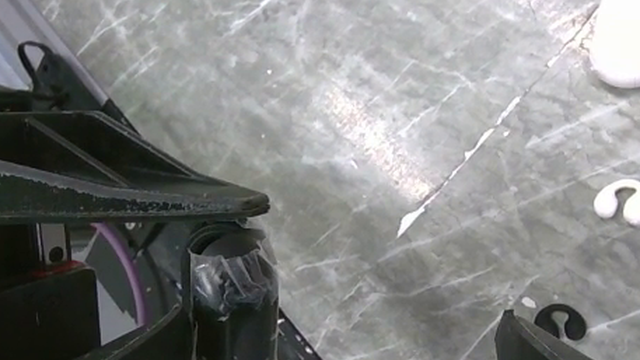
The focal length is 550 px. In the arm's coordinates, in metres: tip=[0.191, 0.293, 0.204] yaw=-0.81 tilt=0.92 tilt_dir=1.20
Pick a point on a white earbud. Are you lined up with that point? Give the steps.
White earbud: at (630, 205)
Spot straight below the gripper: (519, 268)
Offset right in the image ≈ 0.058 m
Offset up in the image ≈ 0.035 m
Image right, in the arm's axes = (cos(yaw), sin(yaw)) = (cos(-0.81), sin(-0.81)) = (0.689, -0.724)
Image up, in the arm's axes = (-sin(yaw), cos(yaw)) = (0.724, 0.689)
Move = offset right × image right + offset up × image up = 0.058 × (0.689, -0.724) + 0.035 × (0.724, 0.689) = (0.065, -0.018) m
New position = tip + move = (0.191, 0.293) + (0.065, -0.018) = (0.256, 0.275) m
Distance to move = √(0.065² + (-0.018)²) = 0.067 m
Lined up (within 0.02 m)? 0.067 ≥ 0.02, so no
